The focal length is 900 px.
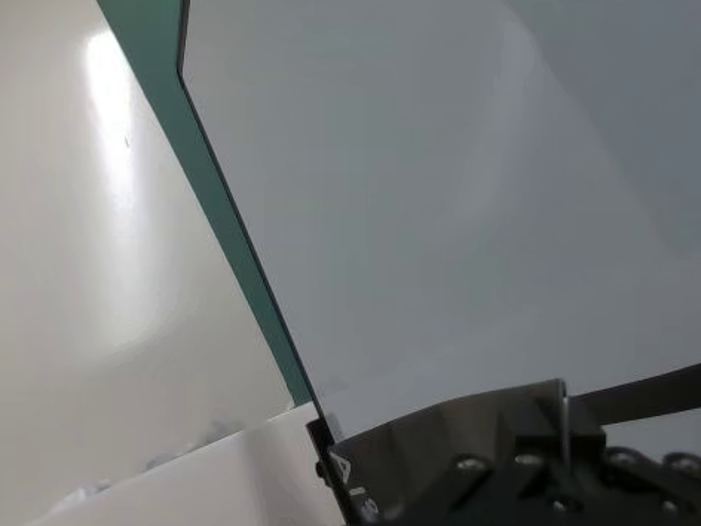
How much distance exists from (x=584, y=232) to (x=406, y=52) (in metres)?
0.147

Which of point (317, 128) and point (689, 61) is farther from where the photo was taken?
point (317, 128)

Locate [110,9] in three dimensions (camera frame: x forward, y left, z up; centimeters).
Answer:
(158.3, 42.2, 44.6)

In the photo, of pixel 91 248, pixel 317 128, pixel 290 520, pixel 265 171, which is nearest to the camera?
pixel 317 128

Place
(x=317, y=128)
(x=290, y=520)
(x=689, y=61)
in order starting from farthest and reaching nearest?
(x=290, y=520) → (x=317, y=128) → (x=689, y=61)

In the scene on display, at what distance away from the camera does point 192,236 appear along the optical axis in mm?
1366

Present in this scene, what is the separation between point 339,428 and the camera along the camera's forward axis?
2.820 ft

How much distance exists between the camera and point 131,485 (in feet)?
3.459

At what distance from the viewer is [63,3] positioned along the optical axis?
1.562 m

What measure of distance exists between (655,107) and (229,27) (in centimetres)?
48.7

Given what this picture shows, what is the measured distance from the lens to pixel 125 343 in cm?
125.9

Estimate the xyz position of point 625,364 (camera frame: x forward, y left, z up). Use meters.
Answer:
(0.376, -0.113, -0.042)

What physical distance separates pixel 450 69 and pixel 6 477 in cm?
94.7

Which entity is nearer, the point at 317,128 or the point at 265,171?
the point at 317,128

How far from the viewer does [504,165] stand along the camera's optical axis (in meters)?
0.410

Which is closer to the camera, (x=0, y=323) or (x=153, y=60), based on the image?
(x=0, y=323)

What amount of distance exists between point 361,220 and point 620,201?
276 mm

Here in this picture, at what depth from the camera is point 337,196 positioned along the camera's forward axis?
0.630m

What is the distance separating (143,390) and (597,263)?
3.131 feet

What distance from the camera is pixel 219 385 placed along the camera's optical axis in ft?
4.072

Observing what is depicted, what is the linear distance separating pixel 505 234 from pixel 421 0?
117mm

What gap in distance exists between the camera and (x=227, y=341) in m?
1.279

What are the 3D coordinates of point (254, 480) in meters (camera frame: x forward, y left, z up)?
(1.058, 0.113, -0.257)
